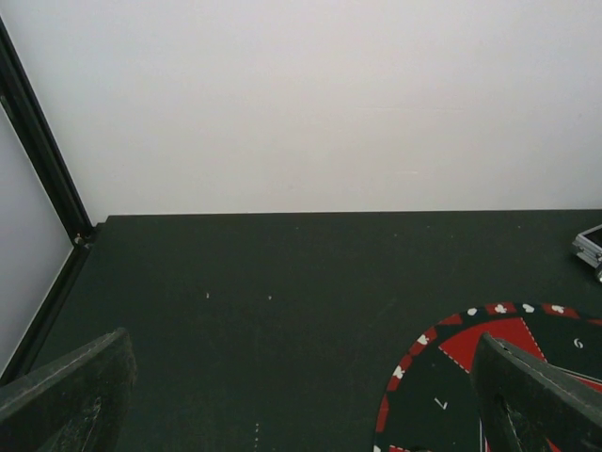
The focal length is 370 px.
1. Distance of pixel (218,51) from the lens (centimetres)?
About 47.7 centimetres.
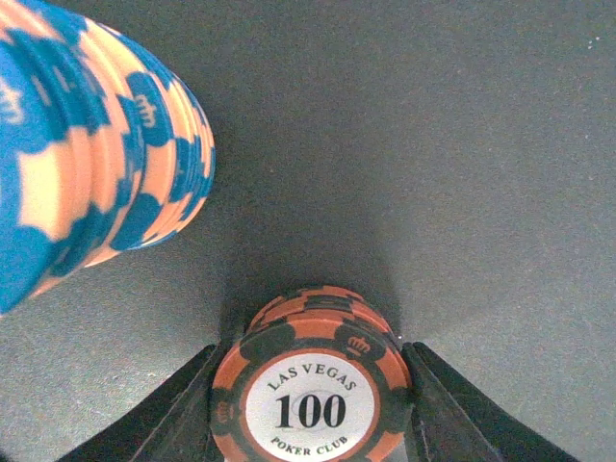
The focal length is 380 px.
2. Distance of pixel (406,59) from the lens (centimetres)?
About 8.6 centimetres.
